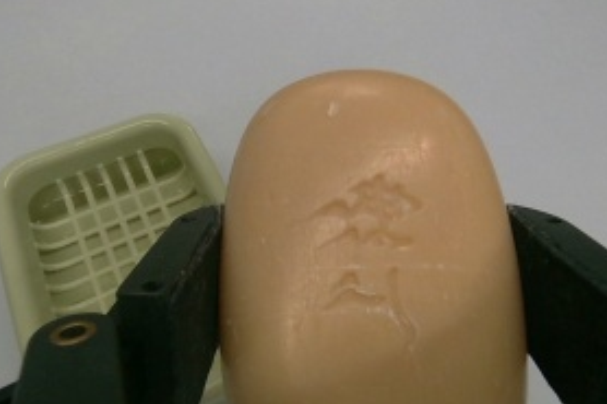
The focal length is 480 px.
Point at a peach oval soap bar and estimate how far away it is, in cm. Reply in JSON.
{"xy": [374, 348], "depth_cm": 7.1}
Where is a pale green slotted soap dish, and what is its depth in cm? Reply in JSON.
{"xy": [90, 195], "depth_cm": 20.4}
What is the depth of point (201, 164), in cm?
19.7
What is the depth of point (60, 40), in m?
0.272
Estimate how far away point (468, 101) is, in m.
0.268
